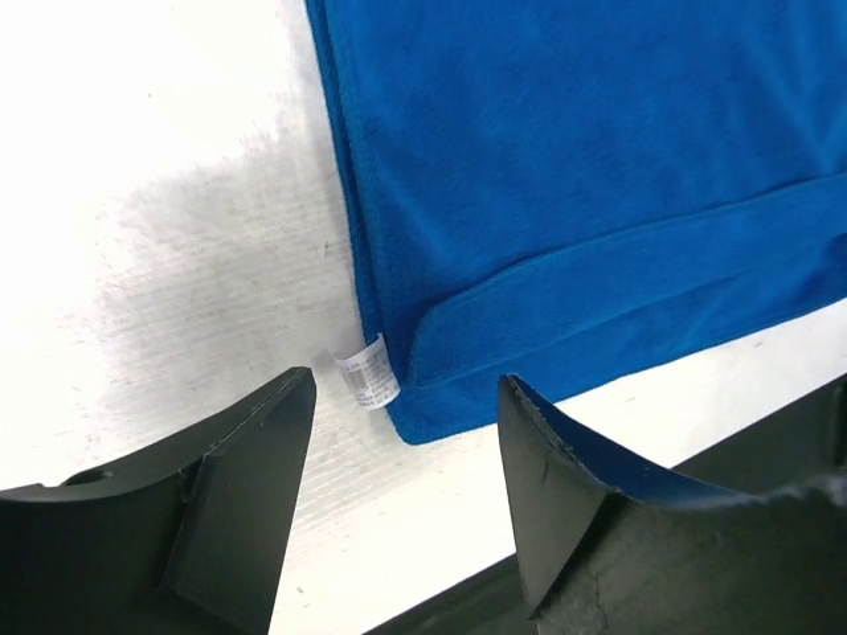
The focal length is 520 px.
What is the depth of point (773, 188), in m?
0.27
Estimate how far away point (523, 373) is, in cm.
23.6
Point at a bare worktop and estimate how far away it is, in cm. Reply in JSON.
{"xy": [172, 199], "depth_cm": 16.5}
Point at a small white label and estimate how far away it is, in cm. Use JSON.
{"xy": [367, 373], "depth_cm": 19.8}
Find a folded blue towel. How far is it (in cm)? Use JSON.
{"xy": [569, 159], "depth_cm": 21.4}
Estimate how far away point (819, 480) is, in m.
0.39
